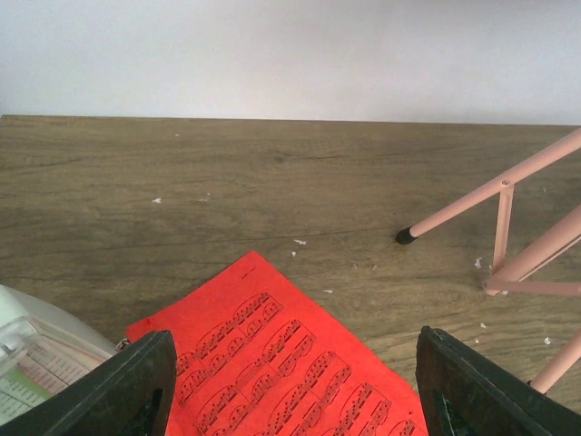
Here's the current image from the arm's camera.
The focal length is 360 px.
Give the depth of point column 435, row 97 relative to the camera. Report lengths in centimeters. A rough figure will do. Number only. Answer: 60
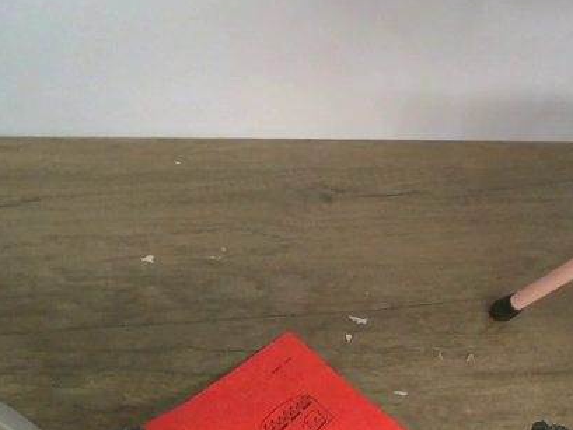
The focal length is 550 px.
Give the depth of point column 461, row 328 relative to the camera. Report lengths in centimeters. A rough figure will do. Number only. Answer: 45
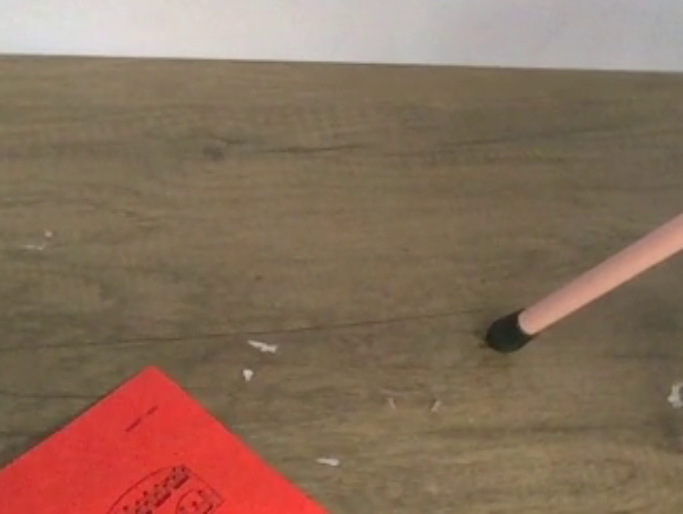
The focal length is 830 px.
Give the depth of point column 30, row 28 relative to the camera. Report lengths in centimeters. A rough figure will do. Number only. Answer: 52
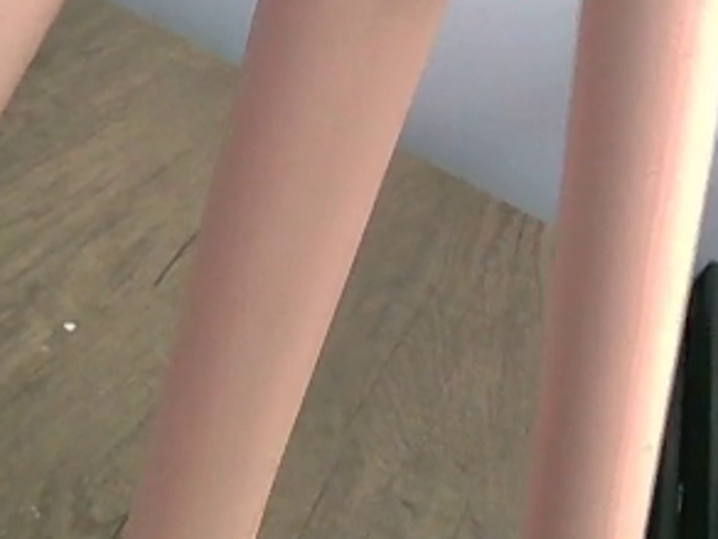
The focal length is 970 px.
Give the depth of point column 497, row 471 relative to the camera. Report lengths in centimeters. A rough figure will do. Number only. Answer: 45
